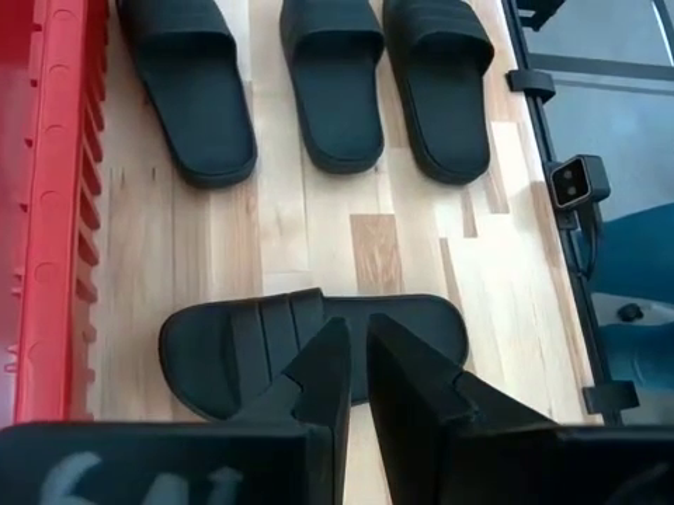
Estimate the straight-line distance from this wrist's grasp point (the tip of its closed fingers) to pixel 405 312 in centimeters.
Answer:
30.1

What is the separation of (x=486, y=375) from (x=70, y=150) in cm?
38.5

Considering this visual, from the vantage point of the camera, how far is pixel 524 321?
45.9cm

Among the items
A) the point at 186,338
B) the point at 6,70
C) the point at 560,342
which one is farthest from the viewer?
the point at 560,342

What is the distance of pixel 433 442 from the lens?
62 mm

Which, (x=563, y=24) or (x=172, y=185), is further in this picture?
(x=563, y=24)

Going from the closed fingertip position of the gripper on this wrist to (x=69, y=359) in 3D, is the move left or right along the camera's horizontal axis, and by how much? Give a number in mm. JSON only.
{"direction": "left", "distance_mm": 116}

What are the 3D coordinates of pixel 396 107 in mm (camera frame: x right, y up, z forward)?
(65, 158, 498)

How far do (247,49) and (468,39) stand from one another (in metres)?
0.227

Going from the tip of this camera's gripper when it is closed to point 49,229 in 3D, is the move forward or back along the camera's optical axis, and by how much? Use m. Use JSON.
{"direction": "forward", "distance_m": 0.078}

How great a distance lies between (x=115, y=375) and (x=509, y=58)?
21.75 inches

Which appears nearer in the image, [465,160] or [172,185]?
[172,185]

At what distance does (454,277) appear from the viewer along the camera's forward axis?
1.491ft

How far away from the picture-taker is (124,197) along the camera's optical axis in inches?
15.63

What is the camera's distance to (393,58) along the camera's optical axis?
501 millimetres

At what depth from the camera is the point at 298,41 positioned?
435mm

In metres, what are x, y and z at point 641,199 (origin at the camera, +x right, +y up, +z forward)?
(1.121, 0.194, 1.705)

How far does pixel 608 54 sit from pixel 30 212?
7.422ft

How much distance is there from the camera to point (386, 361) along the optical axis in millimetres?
83

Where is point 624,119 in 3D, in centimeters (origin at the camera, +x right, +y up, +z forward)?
(112.2, 51.8, 180.8)

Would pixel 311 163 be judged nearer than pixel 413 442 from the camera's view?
No

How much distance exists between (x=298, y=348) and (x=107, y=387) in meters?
0.158

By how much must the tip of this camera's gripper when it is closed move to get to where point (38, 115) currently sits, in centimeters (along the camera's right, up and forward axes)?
(-14.1, 8.2, 9.0)

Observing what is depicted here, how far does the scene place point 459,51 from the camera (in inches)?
18.76

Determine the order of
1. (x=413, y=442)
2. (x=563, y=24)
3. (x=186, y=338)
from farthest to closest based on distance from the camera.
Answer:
(x=563, y=24) > (x=186, y=338) > (x=413, y=442)

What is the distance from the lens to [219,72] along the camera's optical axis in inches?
16.62

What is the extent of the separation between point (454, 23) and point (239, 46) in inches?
8.73
